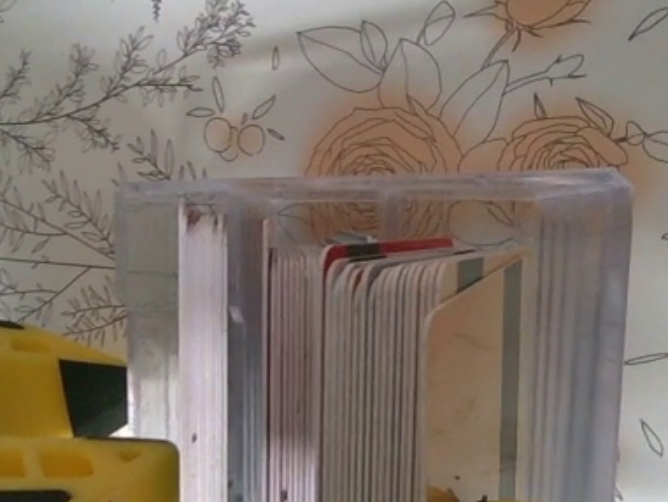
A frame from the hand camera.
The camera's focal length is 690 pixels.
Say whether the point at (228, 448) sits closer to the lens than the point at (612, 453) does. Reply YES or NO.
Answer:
YES.
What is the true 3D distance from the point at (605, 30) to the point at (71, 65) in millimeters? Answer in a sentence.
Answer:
The distance of the point at (605, 30) from the point at (71, 65) is about 149 mm.
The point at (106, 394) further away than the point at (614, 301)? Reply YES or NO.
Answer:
YES.
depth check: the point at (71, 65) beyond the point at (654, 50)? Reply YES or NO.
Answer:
YES.
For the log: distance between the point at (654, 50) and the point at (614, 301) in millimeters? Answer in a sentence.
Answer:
The point at (654, 50) and the point at (614, 301) are 52 mm apart.
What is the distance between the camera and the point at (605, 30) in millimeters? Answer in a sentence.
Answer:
The estimated depth of the point at (605, 30) from the camera is 148 mm.
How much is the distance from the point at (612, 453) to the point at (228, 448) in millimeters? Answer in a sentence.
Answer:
The direct distance between the point at (612, 453) and the point at (228, 448) works out to 82 mm.
